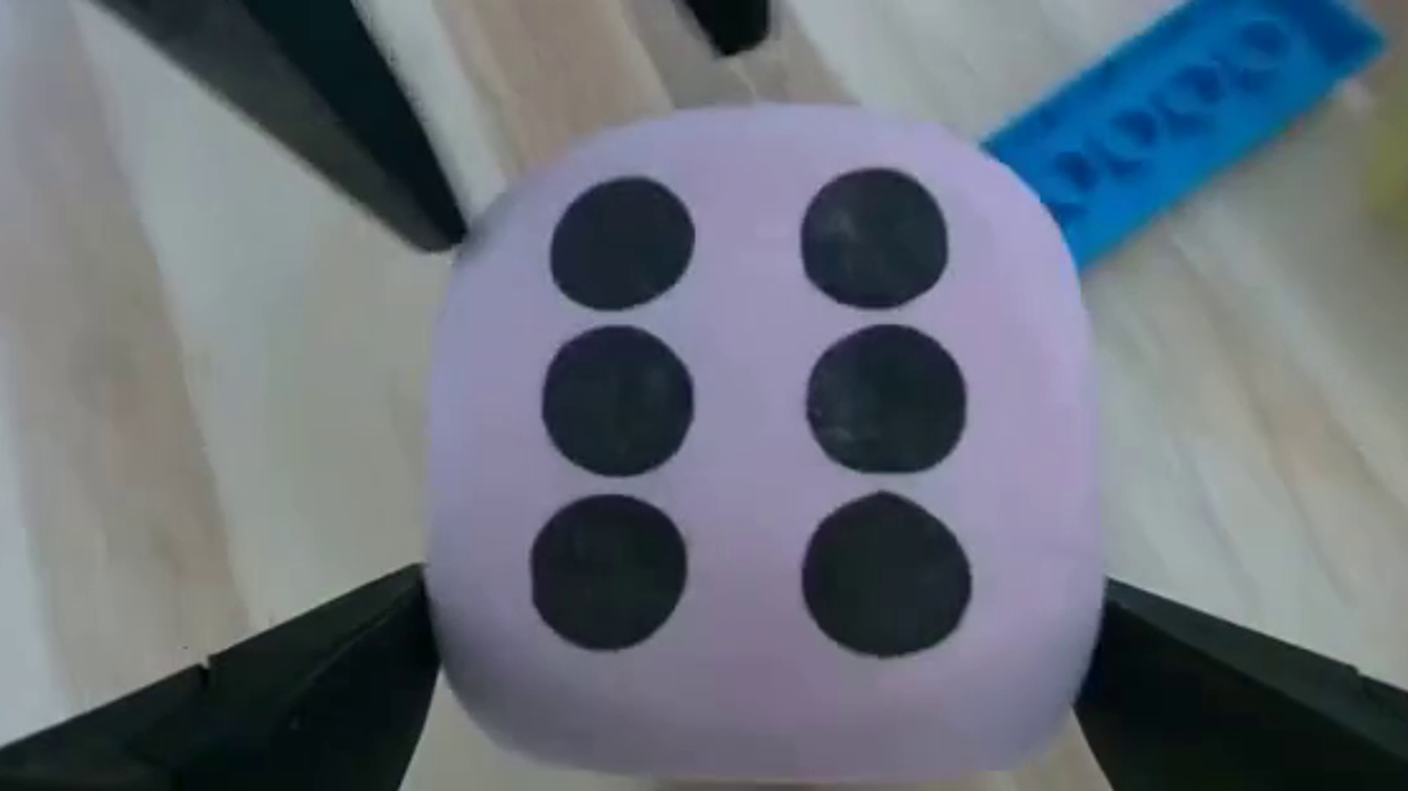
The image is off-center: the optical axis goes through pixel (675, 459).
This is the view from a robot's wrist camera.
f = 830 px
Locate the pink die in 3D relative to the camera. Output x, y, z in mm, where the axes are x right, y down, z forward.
9, 9, 86

